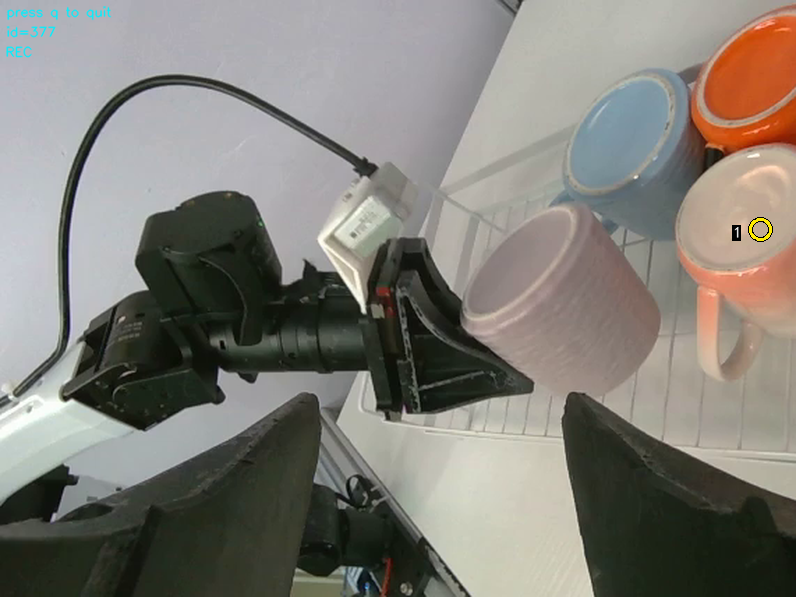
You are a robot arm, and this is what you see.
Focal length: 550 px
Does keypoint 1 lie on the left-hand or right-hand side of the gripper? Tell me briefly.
Going by the photo, right.
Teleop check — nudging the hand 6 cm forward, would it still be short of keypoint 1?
Yep
